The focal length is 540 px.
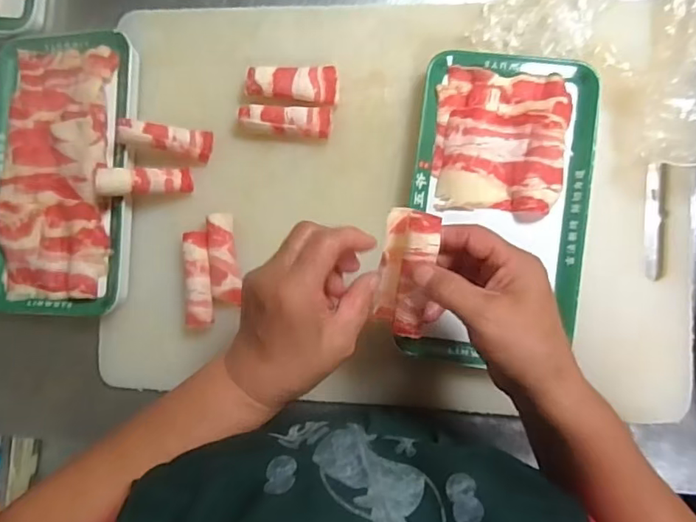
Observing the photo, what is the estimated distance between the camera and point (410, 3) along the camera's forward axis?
482mm

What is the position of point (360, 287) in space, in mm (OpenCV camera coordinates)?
(8, 17, 340)

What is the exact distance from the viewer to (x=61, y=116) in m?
0.467

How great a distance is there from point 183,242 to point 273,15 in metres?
0.217

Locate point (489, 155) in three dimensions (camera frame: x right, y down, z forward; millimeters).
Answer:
(112, -84, 436)

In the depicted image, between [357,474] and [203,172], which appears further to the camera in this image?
[203,172]

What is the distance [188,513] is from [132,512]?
1.25 inches

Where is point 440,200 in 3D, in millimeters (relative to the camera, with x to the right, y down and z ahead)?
(74, -49, 443)

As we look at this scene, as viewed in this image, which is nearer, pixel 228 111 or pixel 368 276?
pixel 368 276

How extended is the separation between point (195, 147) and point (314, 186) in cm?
10.7

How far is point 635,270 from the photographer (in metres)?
0.461

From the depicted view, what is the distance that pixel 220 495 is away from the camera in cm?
24.9

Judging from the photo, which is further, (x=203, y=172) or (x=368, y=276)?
(x=203, y=172)

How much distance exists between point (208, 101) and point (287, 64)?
78 mm

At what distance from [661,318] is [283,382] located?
32.7 cm

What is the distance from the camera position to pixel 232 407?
0.316 meters

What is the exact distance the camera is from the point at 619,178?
1.503 feet

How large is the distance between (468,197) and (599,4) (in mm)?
193

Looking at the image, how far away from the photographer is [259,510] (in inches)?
9.40

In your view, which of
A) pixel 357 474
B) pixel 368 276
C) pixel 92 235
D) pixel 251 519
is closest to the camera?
pixel 251 519

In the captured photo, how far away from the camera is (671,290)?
0.457 metres

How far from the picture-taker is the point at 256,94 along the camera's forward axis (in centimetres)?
45.8

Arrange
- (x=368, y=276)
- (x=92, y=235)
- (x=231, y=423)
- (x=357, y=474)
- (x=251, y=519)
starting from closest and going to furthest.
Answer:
(x=251, y=519) → (x=357, y=474) → (x=231, y=423) → (x=368, y=276) → (x=92, y=235)
